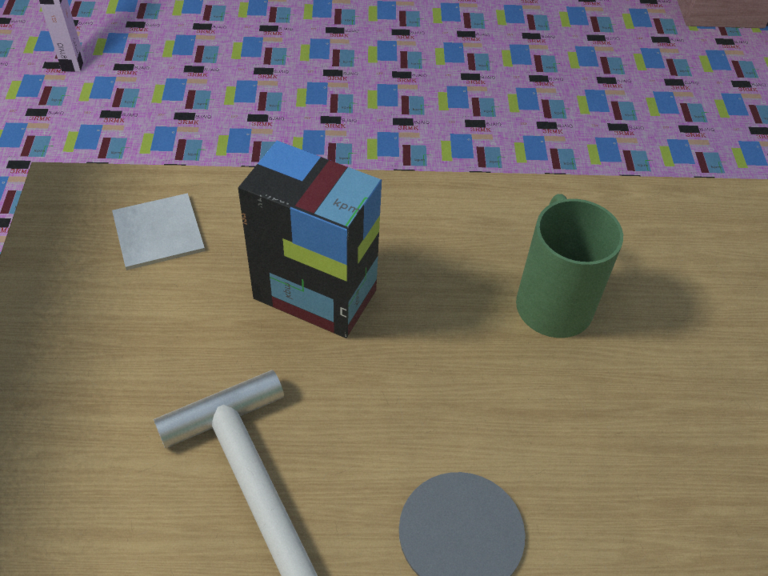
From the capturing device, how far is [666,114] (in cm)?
218.7

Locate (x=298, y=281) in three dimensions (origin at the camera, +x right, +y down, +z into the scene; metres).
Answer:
(-0.077, -0.006, 0.783)

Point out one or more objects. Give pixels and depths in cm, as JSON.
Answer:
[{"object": "tile", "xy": [158, 231], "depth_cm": 88.5}, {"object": "hammer", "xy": [244, 460], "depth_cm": 71.3}]

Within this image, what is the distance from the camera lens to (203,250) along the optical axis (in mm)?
877

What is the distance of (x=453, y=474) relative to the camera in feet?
2.416

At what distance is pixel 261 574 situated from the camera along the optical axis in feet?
2.241

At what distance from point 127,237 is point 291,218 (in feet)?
0.800

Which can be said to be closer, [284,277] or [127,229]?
[284,277]

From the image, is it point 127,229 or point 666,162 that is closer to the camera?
point 127,229

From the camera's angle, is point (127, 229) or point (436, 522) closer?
point (436, 522)

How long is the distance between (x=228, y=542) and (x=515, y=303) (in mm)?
354

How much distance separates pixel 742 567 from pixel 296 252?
1.477ft

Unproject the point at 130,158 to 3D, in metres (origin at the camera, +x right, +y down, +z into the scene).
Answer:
(-0.592, -0.301, 2.020)

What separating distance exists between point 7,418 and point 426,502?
37.1cm

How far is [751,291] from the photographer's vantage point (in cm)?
87.3

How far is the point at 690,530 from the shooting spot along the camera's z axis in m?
0.718

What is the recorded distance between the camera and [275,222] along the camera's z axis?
732mm

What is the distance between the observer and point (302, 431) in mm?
760
